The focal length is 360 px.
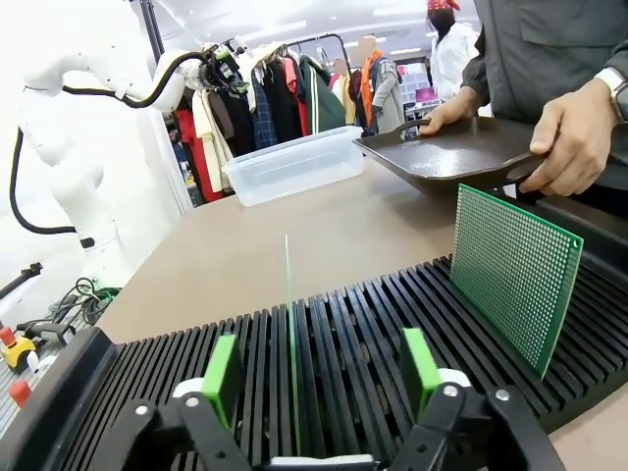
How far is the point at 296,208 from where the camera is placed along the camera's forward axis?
65.3 centimetres

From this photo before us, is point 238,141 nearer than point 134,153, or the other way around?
point 134,153

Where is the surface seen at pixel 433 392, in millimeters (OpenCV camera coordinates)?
(40, 49, 107)

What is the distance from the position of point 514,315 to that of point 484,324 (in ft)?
0.092

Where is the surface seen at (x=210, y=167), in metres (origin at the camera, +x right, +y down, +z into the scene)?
(-0.609, -0.452, 1.981)

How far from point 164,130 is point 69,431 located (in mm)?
2242

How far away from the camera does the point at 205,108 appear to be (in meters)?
1.842

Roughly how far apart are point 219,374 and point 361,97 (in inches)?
145.01

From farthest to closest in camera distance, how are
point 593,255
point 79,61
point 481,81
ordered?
1. point 79,61
2. point 481,81
3. point 593,255

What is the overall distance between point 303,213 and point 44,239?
1.298 metres

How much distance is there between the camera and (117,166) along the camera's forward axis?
1.735 meters

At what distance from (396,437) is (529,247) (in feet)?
0.385

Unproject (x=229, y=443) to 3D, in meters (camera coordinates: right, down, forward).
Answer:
(-0.024, 0.056, 0.087)

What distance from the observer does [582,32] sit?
30.7 centimetres

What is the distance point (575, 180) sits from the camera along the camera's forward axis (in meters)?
0.276

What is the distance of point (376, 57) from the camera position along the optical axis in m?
3.069

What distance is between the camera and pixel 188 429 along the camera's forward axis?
94mm

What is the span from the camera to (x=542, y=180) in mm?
292

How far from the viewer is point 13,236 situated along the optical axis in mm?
1039

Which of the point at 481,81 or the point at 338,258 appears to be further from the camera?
the point at 481,81

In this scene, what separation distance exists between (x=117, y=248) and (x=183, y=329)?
2.153ft

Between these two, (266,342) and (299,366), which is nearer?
(299,366)

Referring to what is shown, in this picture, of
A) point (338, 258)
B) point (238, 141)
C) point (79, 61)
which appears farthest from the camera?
point (238, 141)
